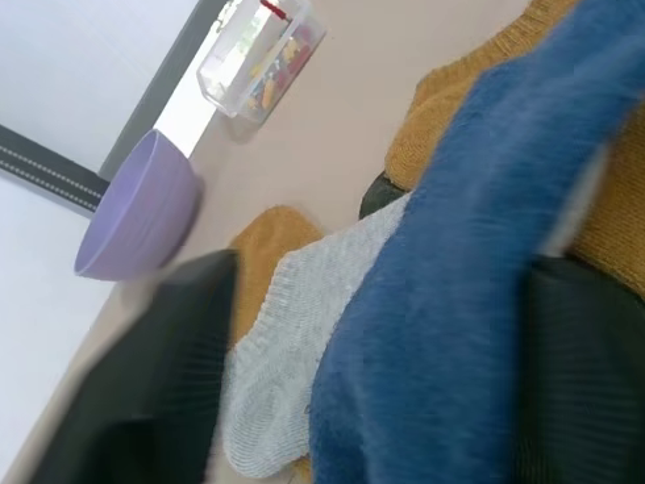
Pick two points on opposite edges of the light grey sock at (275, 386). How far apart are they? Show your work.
True size ≈ 9.1 cm
Edges: (240, 474), (336, 233)
Size in pixels = √((336 - 240)² + (474 - 233)²) = 259 px
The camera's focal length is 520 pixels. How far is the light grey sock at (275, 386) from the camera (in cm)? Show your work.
Depth = focal length · true size / size in pixels = 520 · 9.1 / 259 = 18.3 cm
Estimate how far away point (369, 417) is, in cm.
9.6
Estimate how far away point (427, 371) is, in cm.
9.0
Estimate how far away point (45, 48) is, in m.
0.59
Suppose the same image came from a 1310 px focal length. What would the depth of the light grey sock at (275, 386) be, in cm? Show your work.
Depth = focal length · true size / size in pixels = 1310 · 9.1 / 259 = 46.0 cm
